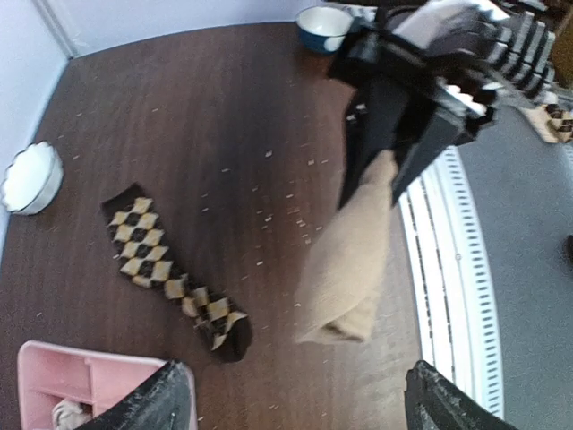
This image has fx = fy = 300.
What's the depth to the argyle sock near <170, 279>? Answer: ~35.1 centimeters
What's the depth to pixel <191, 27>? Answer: ~60.9 centimeters
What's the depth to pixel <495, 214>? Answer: ~41.3 centimeters
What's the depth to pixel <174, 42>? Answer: ~54.8 centimeters
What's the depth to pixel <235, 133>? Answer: ~45.7 centimeters
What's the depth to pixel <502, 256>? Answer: ~38.9 centimeters
